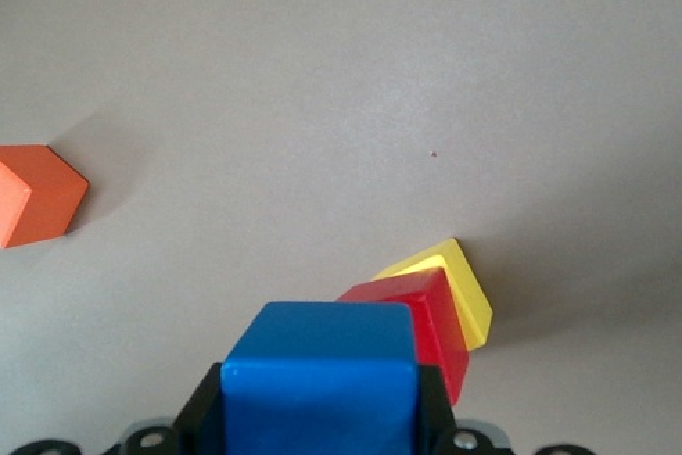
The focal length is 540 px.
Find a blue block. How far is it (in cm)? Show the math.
Position in the image: (319, 376)
Endpoints: (225, 416), (413, 416)
Apparent span = 413 - 225 = 188 px
Physical span ≈ 4.7 cm
Depth = focal length * physical span / apparent span = 540 * 4.7 / 188 = 13.5 cm
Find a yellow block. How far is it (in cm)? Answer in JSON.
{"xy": [473, 307], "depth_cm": 26.8}
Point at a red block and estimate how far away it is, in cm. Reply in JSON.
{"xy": [423, 290], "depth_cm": 22.0}
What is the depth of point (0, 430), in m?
0.440
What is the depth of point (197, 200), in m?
0.358
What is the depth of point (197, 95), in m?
0.349
